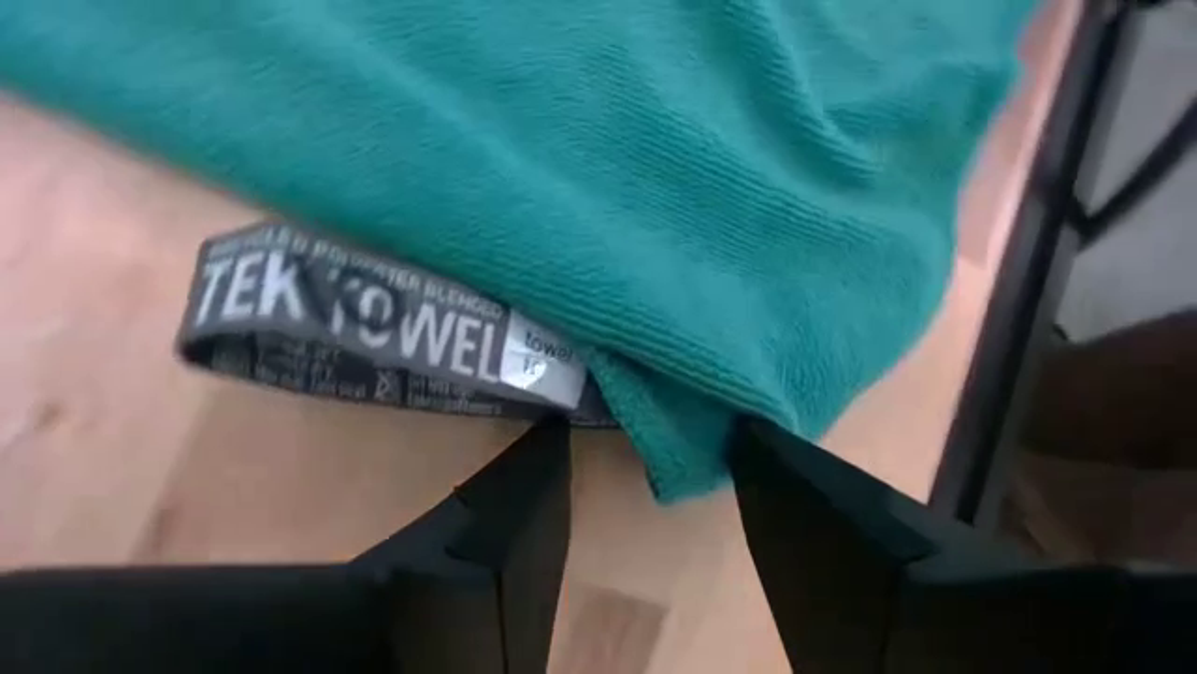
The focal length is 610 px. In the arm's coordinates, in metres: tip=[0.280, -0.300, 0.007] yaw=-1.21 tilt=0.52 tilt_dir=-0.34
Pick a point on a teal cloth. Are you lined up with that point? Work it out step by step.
Teal cloth: pixel (670, 167)
Spot straight below the gripper: (659, 448)
Offset right in the image ≈ 0.003 m
Offset up in the image ≈ 0.051 m
Image right, in the arm's axes = (cos(yaw), sin(yaw)) = (cos(-1.21), sin(-1.21)) = (0.353, -0.936)
Image up, in the arm's axes = (-sin(yaw), cos(yaw)) = (0.936, 0.353)
Move = offset right · image right + offset up · image up = 0.003 · (0.353, -0.936) + 0.051 · (0.936, 0.353) = (0.049, 0.015) m
Target = tip + move = (0.280, -0.300) + (0.049, 0.015) = (0.329, -0.285) m
Length of the move = √(0.049² + 0.015²) = 0.051 m
Lined up (within 0.02 m)? 0.051 ≥ 0.02, so no
